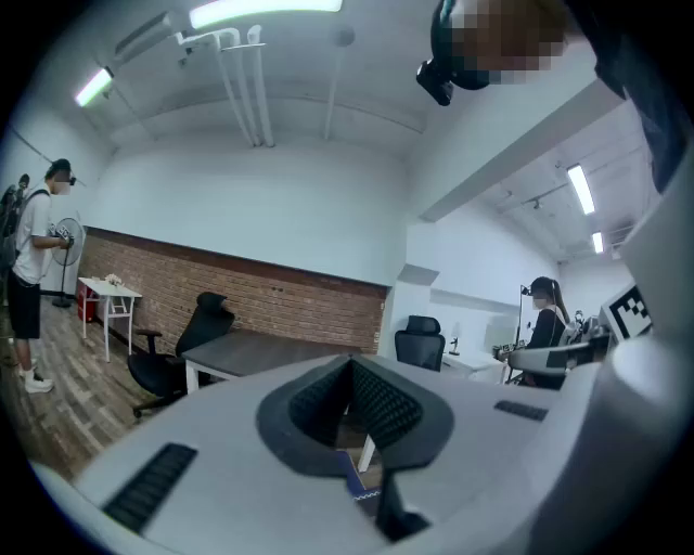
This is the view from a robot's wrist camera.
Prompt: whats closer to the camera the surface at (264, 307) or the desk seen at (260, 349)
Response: The desk seen at (260, 349) is the nearer one.

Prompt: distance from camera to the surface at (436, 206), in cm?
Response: 124.8 cm from the camera.

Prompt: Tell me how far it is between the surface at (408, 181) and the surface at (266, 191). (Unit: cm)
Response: ~156.6 cm

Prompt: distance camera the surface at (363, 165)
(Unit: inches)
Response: It's 64.2 in away.

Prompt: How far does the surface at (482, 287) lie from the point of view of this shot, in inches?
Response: I'd estimate 68.7 in.

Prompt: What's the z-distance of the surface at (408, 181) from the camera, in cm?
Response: Its depth is about 169.3 cm.

